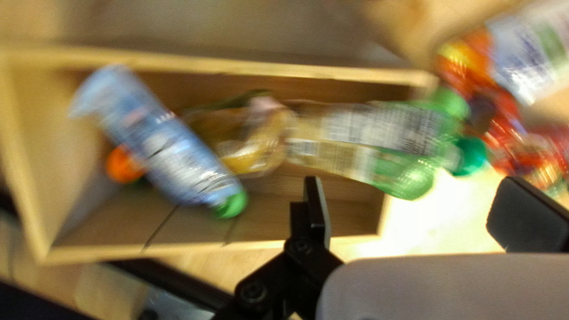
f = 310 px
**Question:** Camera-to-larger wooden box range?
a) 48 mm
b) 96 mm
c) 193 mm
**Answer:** c

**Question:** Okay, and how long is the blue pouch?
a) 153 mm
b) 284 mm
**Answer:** a

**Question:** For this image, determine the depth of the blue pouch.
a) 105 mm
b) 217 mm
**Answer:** b

